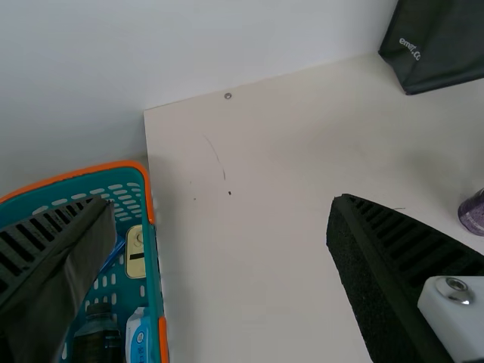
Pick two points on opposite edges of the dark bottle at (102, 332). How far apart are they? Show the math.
Real size ≈ 6.8 cm
Endpoints: (76, 332), (119, 332)
Apparent size = 119 - 76 = 43 px
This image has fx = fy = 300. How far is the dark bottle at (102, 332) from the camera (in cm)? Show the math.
Depth = focal length * real size / apparent size = 300 * 6.8 / 43 = 47.4 cm
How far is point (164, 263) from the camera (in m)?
0.441
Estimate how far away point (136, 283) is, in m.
0.561
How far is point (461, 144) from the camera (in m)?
0.480
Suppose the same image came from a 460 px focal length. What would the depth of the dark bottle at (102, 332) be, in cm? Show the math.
Depth = focal length * real size / apparent size = 460 * 6.8 / 43 = 72.7 cm
